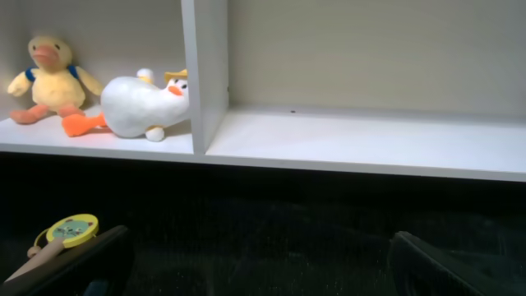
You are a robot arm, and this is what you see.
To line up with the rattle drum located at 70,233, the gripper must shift left.
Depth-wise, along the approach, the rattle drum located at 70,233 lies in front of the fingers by 13.9 cm.
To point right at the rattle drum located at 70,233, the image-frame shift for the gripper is down.
